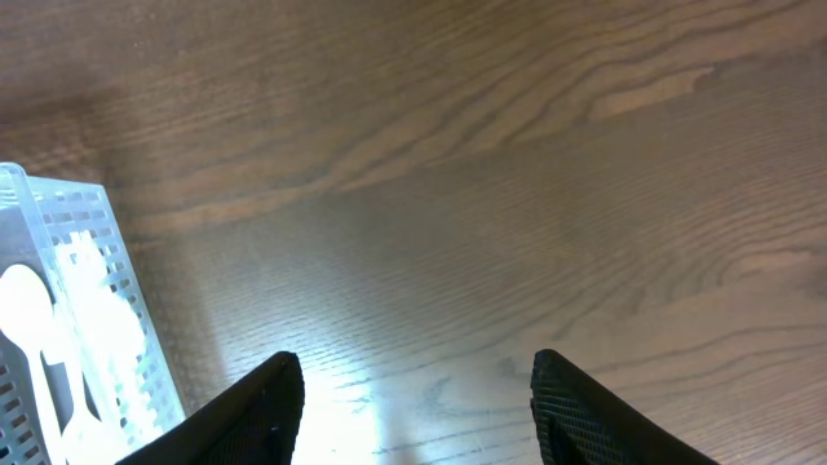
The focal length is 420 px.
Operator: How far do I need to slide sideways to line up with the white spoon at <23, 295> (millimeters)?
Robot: left: 296 mm
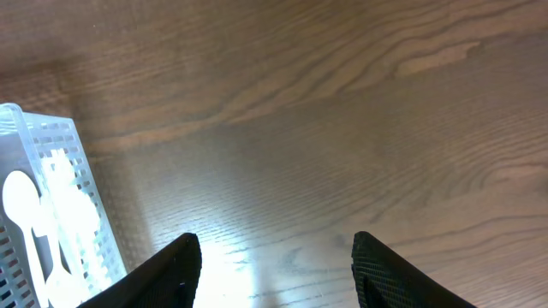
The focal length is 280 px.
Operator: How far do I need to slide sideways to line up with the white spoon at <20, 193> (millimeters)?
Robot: left: 293 mm
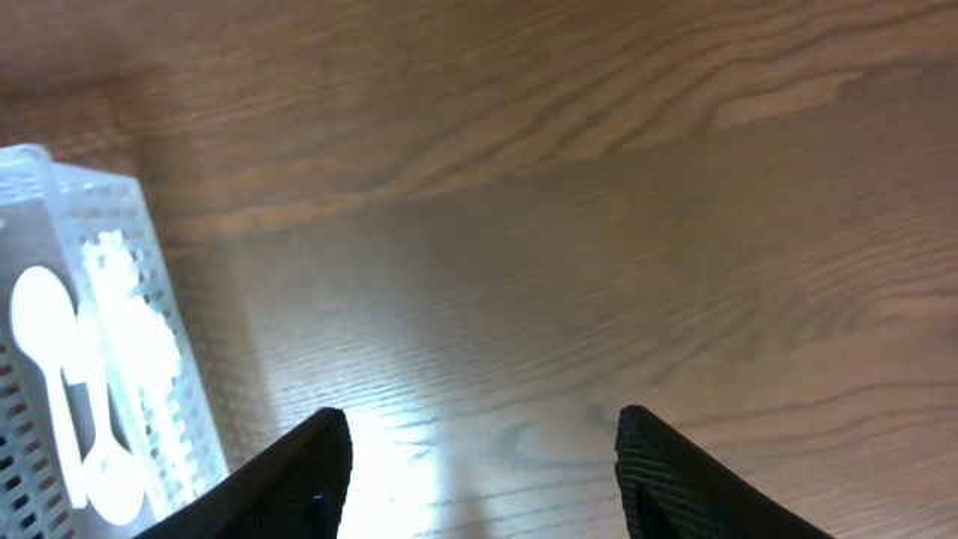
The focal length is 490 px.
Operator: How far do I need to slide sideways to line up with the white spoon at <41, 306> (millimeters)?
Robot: left: 288 mm
